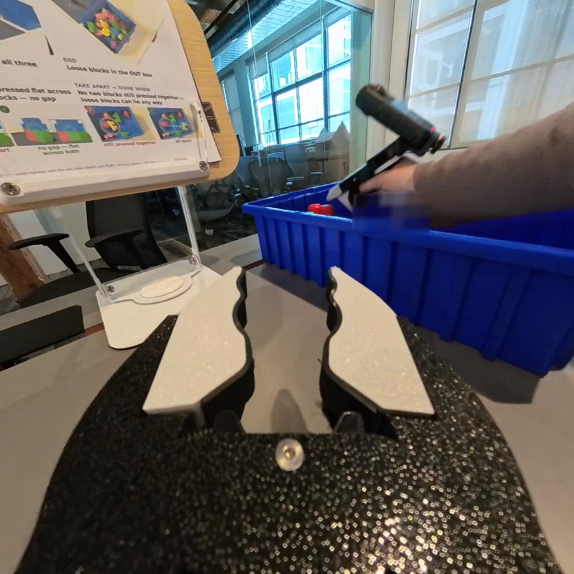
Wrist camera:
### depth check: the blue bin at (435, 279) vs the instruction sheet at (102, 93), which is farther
The instruction sheet is more distant.

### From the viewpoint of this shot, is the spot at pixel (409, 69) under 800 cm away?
yes

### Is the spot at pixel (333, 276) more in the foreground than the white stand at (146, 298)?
yes

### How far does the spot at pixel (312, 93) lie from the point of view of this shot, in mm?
That's 4221 mm.

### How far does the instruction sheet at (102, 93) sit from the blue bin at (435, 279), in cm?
~40.2 cm

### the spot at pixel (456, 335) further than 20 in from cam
no

